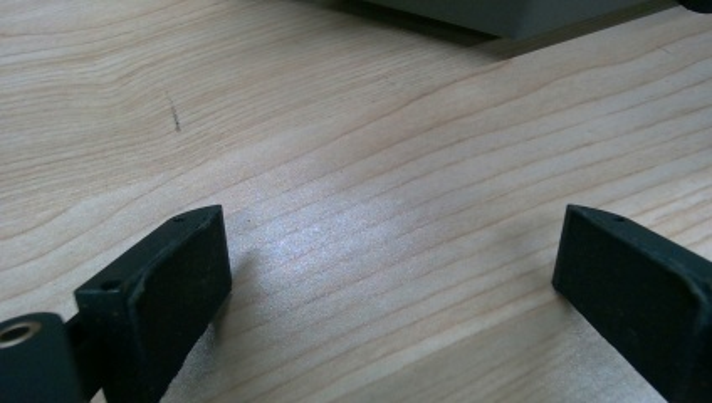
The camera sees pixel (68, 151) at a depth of 9.3 centimeters.
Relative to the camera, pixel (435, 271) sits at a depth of 7.9 centimeters.
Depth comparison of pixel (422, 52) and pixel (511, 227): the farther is pixel (422, 52).
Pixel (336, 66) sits 10.7 centimeters from the camera.
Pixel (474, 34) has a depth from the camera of 11.3 centimeters.
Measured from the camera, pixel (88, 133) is 9.5 centimeters away.
